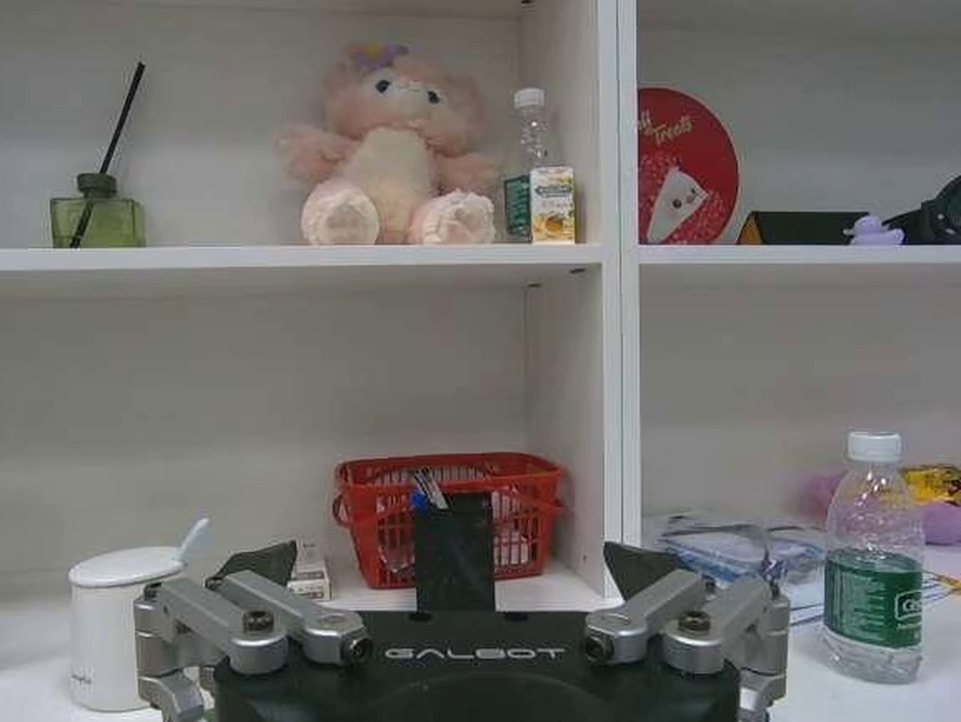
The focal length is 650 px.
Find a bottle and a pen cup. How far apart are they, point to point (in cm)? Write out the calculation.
Bottle: pixel (871, 567), depth ≈ 45.9 cm
Pen cup: pixel (455, 551), depth ≈ 57.3 cm
Difference across the image ≈ 29.0 cm
Depth difference = 57.3 − 45.9 = 11.4 cm
Distance = √(difference across the image² + depth difference²) = √(29.0² + 11.4²) = 31.2 cm
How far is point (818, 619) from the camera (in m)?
0.569
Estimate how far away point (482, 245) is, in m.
0.599
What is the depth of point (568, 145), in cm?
68.1
